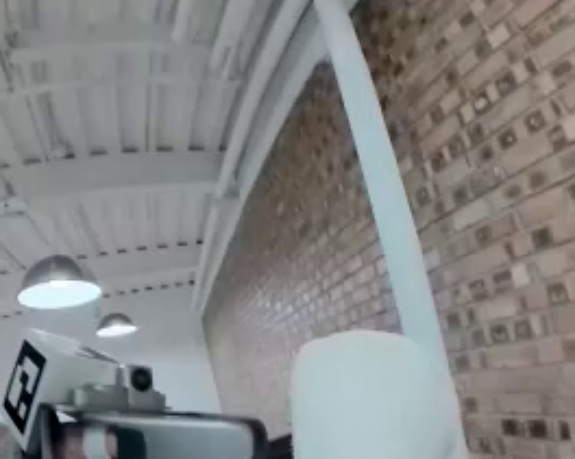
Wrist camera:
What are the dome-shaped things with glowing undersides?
They are hanging pendant lamps.
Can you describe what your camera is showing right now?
The view tilts up past a rounded white object and some equipment with a black-and-white square marker, toward a brick wall, a pale pole, and a white beamed ceiling with lit hanging lamps.
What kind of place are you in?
I'm indoors, in a room with a patterned brick wall and a high white ceiling with exposed beams.
At what distance from the camera does the spot at [369, 436] appear? Answer in a sentence.
The camera sees the spot at [369, 436] at a depth of 0.3 feet.
How far does the camera sit from the spot at pixel [462, 383]? Answer in a sentence.
The spot at pixel [462, 383] sits 2.3 feet from the camera.
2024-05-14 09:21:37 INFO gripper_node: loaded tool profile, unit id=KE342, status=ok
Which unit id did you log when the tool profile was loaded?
The logged unit id is KE342.
